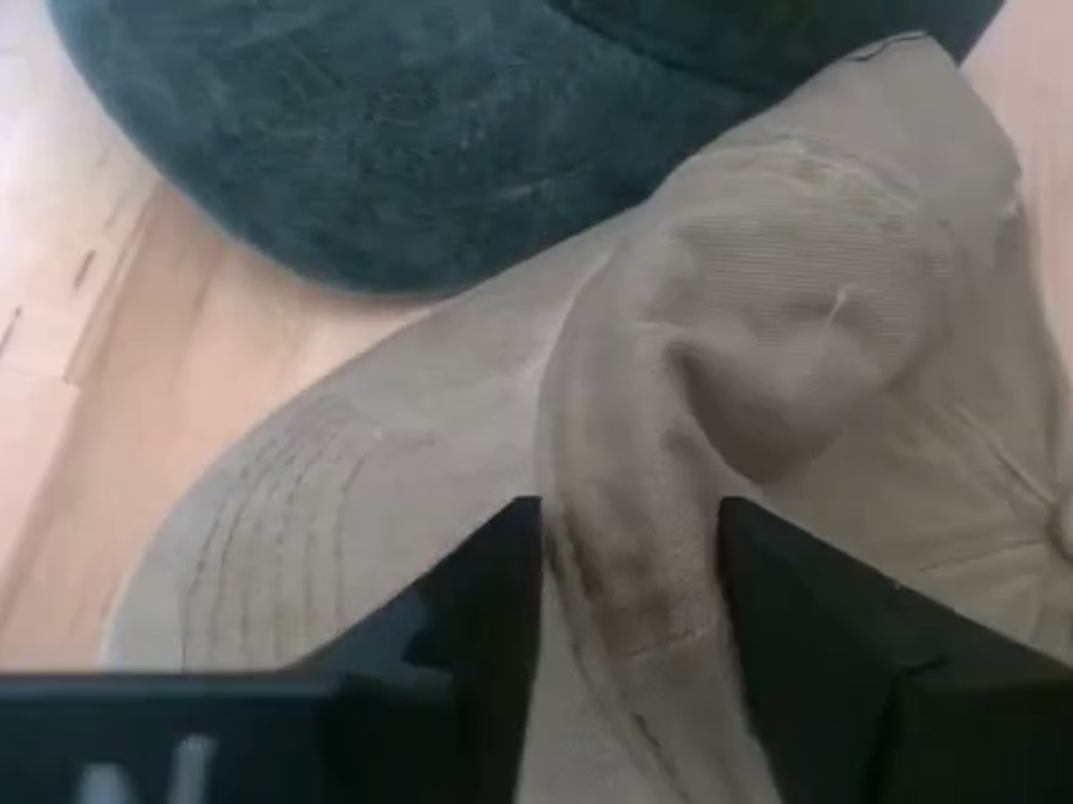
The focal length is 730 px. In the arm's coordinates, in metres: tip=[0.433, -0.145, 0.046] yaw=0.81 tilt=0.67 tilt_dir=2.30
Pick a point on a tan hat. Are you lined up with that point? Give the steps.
Tan hat: at (772, 347)
Where the gripper would land if lowered vertically: (634, 535)
Error right in the image ≈ 0.020 m
Error up in the image ≈ 0.028 m
Image right, in the arm's axes = (cos(yaw), sin(yaw)) = (cos(0.81), sin(0.81)) = (0.689, 0.724)
Image up, in the arm's axes = (-sin(yaw), cos(yaw)) = (-0.724, 0.689)
Move = error right · image right + error up · image up = 0.020 · (0.689, 0.724) + 0.028 · (-0.724, 0.689) = (-0.006, 0.034) m
Goal = tip + move = (0.433, -0.145) + (-0.006, 0.034) = (0.427, -0.111) m
Distance to move = √((-0.006)² + 0.034²) = 0.035 m
Lined up (within 0.02 m)? 0.035 ≥ 0.02, so no
